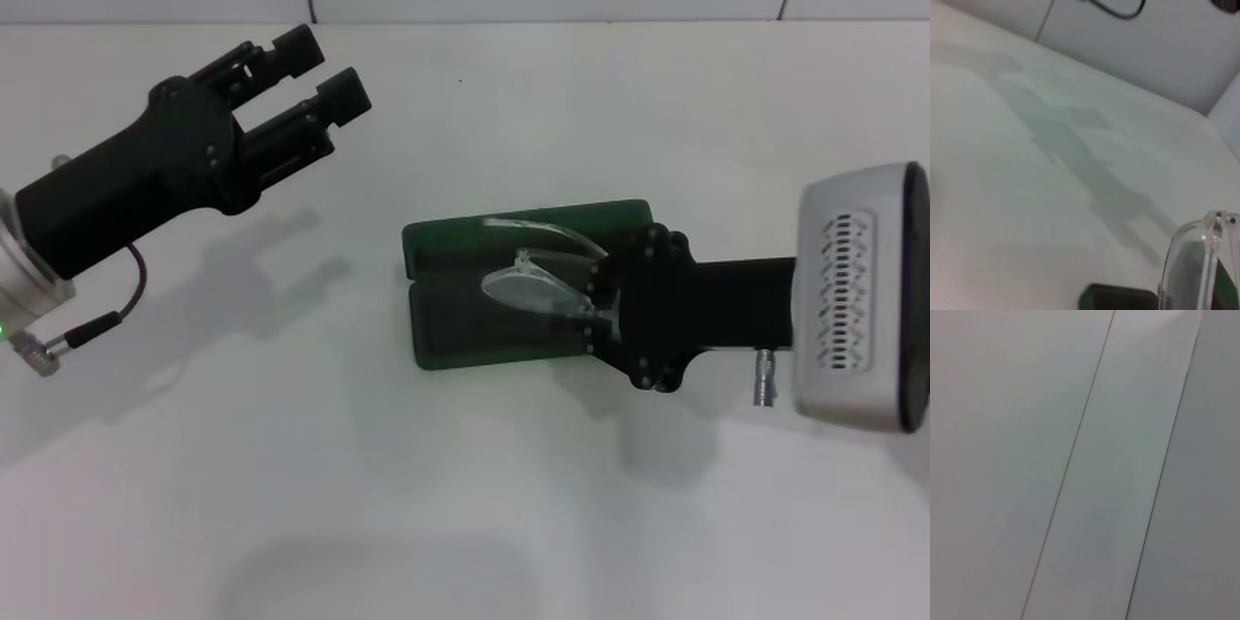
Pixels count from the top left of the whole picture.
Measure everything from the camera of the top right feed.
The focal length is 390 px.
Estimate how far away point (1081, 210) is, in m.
0.383
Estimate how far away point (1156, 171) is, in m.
0.522
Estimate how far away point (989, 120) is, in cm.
43.7
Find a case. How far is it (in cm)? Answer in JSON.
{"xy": [1117, 300], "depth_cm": 28.3}
